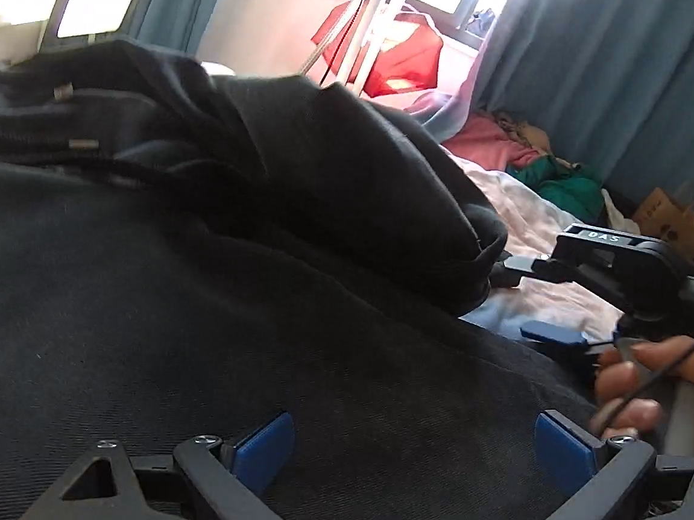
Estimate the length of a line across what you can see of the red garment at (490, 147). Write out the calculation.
Actual span ~ 23.1 cm
Edges: (461, 128), (520, 168)
Span in pixels = sqrt((520 - 461)**2 + (168 - 128)**2) = 71 px
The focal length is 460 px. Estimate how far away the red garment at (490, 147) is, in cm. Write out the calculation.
Distance = focal length * actual span / span in pixels = 460 * 23.1 / 71 = 149.7 cm
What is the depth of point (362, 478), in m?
0.178
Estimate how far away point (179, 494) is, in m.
0.084
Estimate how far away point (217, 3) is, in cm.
136.8
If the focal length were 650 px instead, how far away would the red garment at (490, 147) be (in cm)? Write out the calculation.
Distance = focal length * actual span / span in pixels = 650 * 23.1 / 71 = 211.5 cm
